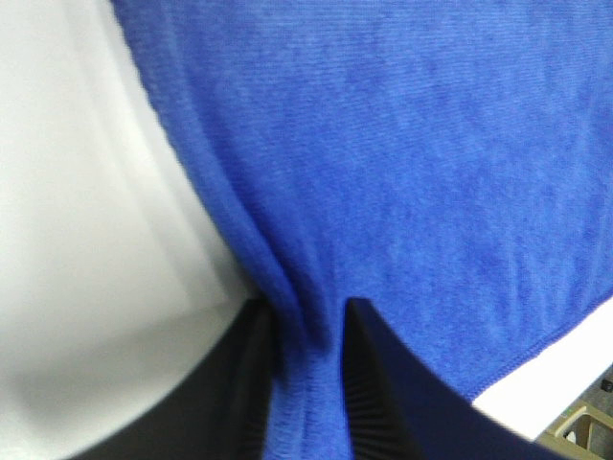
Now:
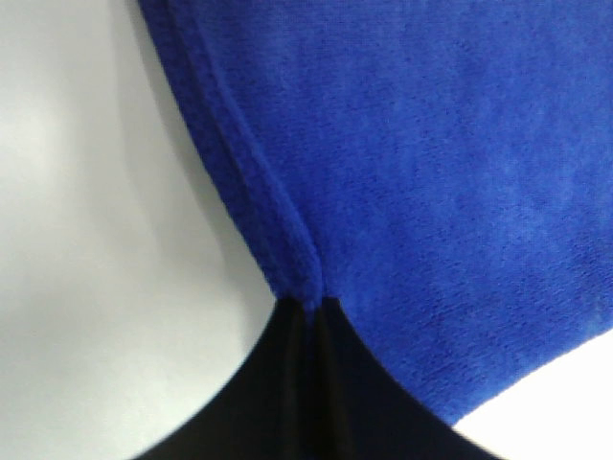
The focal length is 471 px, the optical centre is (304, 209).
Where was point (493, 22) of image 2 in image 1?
out of view
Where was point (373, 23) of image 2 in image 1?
out of view
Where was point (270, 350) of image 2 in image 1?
on the gripper
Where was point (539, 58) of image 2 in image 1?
out of view
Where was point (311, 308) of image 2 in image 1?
on the gripper
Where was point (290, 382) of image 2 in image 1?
on the gripper
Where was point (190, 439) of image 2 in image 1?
on the gripper
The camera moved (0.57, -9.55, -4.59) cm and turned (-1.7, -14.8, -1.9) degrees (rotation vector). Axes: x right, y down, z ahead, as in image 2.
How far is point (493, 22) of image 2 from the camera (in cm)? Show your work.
Same point in image 1: out of view, so can't triangulate
Depth ≈ 16.0 cm
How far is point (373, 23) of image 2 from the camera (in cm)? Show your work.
Same point in image 1: out of view, so can't triangulate
Depth ≈ 14.4 cm
